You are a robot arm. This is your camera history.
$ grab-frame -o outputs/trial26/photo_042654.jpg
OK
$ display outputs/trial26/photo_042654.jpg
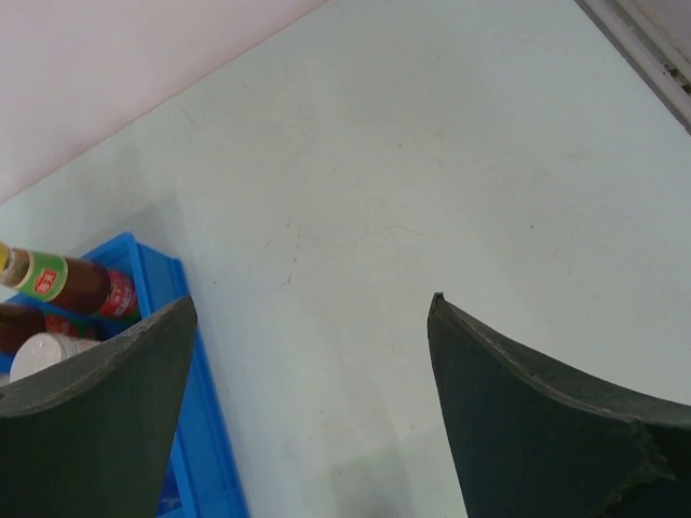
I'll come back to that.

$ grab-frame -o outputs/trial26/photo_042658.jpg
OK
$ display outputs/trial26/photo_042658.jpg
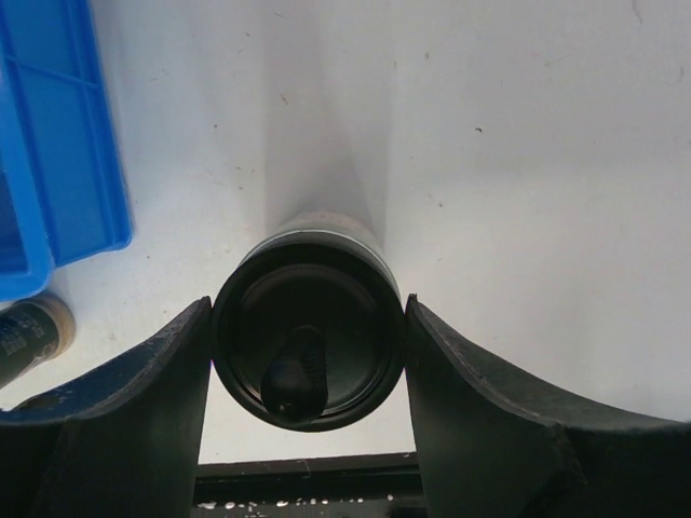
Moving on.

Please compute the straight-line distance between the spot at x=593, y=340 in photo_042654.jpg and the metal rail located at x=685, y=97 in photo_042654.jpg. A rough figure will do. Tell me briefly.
9 in
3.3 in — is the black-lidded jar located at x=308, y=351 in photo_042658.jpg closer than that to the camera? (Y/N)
N
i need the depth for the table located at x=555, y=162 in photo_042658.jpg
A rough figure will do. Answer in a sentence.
The depth is 10 in.
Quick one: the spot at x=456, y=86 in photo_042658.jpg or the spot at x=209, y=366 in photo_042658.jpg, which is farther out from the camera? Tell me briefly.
The spot at x=456, y=86 in photo_042658.jpg, by depth.
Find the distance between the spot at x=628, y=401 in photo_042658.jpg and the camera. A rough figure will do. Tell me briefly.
About 11 in.
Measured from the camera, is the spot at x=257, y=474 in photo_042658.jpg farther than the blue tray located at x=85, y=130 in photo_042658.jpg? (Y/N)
Y
